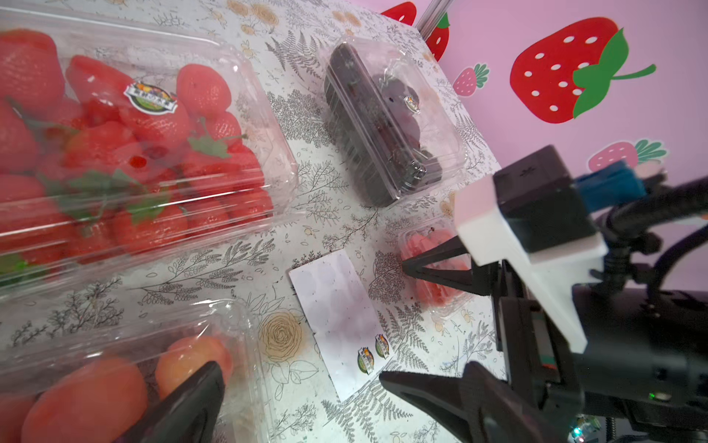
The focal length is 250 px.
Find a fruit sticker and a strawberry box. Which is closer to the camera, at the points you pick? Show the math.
Fruit sticker: pixel (564, 71), depth ≈ 49.9 cm
Strawberry box: pixel (148, 165), depth ≈ 15.8 cm
Depths: 15.8 < 49.9
Answer: strawberry box
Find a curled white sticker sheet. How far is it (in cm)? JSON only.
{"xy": [340, 312], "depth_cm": 24.2}
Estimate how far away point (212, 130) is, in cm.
19.7
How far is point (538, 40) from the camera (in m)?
0.522
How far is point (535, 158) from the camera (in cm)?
12.6
